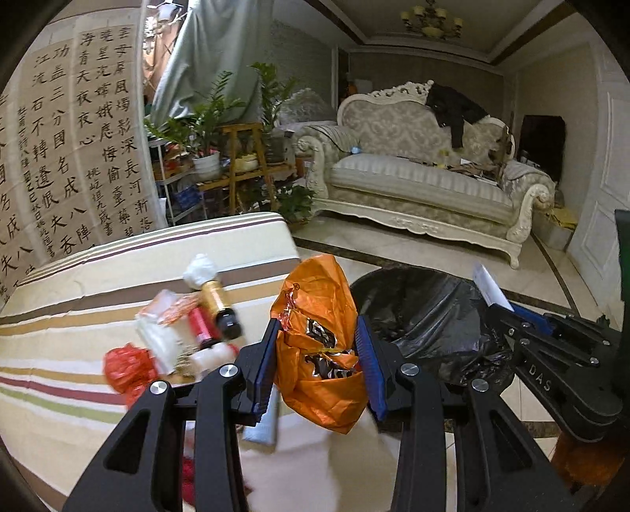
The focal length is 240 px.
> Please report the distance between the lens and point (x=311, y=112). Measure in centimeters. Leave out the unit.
310.3
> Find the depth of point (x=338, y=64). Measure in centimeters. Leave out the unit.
361.6
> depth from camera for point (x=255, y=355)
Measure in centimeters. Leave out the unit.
8.7
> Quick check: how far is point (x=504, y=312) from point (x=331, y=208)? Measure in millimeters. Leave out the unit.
1617
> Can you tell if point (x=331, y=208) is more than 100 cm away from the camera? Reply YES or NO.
YES
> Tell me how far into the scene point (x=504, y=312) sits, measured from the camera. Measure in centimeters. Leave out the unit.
14.2
